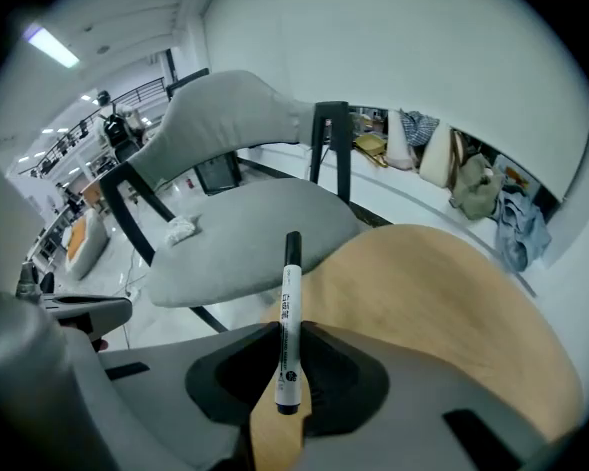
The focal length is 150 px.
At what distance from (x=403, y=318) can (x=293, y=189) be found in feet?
1.124

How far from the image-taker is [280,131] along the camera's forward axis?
16.04 inches

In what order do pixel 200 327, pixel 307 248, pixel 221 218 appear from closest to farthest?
pixel 307 248, pixel 221 218, pixel 200 327

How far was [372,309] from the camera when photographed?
146 millimetres

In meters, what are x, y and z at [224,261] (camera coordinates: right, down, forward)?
(-0.106, 0.038, 0.214)

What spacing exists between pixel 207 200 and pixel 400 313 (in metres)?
0.491

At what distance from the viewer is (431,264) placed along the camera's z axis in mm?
175

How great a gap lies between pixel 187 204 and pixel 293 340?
1679 millimetres

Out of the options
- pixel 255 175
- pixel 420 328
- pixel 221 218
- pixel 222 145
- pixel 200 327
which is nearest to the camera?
pixel 420 328

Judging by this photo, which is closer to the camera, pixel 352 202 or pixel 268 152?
pixel 352 202

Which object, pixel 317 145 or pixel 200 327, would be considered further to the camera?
pixel 200 327

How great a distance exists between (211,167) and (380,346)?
5.040 ft

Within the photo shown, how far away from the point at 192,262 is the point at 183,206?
1.483m

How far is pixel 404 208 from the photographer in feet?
2.133

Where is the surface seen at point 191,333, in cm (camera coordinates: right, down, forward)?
(-46.6, 43.5, 52.3)

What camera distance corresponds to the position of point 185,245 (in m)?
0.253

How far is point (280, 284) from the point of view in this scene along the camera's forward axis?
198mm

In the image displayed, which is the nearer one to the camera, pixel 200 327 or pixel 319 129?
pixel 319 129

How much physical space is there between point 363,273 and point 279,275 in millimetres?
109

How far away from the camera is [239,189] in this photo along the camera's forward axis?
1.387 ft

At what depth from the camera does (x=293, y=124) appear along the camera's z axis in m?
0.376

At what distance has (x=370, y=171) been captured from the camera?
690 mm

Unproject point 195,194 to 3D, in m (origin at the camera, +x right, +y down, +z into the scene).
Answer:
(-1.069, -0.462, 1.460)
